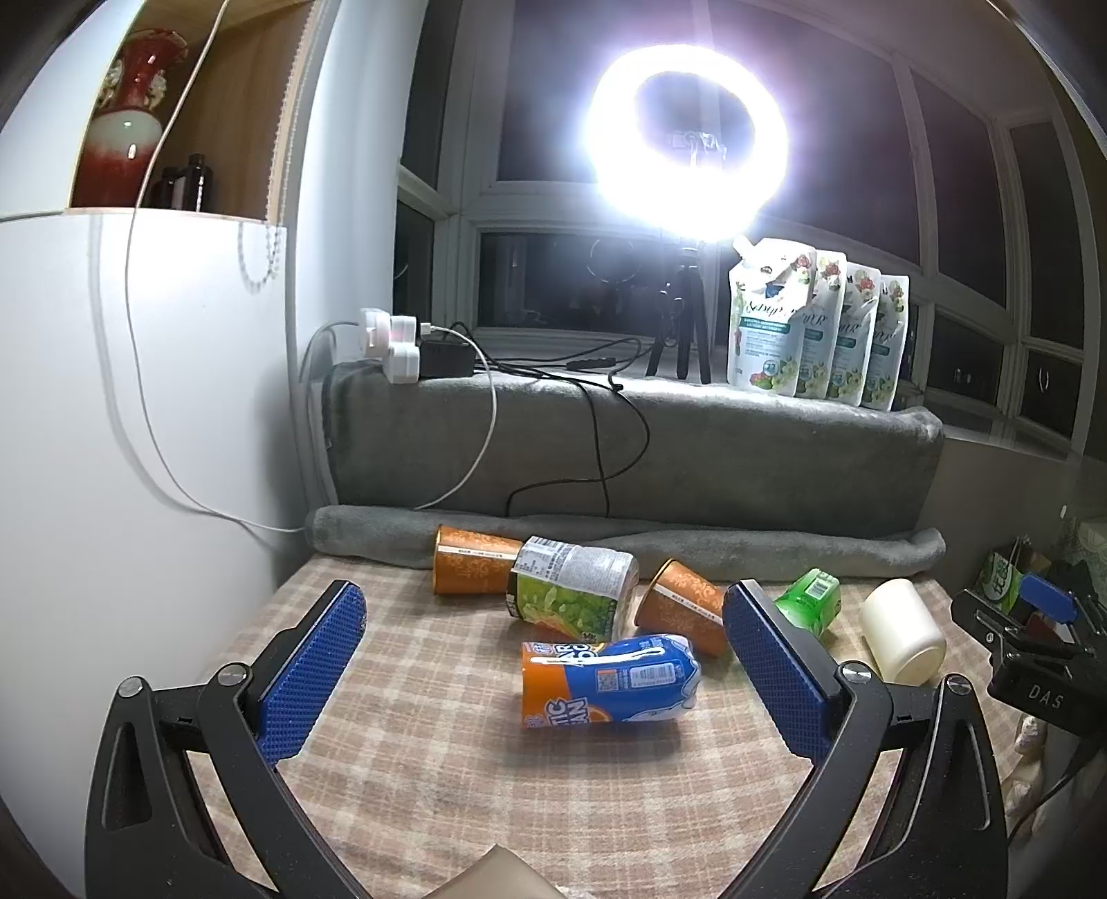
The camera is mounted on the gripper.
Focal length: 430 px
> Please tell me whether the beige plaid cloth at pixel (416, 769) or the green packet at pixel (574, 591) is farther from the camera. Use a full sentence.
Ranking the beige plaid cloth at pixel (416, 769) and the green packet at pixel (574, 591) by depth, the farther comes out as the green packet.
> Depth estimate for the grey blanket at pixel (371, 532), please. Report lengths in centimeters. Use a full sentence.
Looking through the camera, the grey blanket at pixel (371, 532) is about 44.0 cm away.
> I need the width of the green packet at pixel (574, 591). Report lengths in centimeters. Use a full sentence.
The real-world width of the green packet at pixel (574, 591) is close to 10.1 cm.
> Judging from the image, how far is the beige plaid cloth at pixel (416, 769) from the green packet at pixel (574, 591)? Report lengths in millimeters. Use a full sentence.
A straight line from the beige plaid cloth at pixel (416, 769) to the green packet at pixel (574, 591) would be 184 mm long.
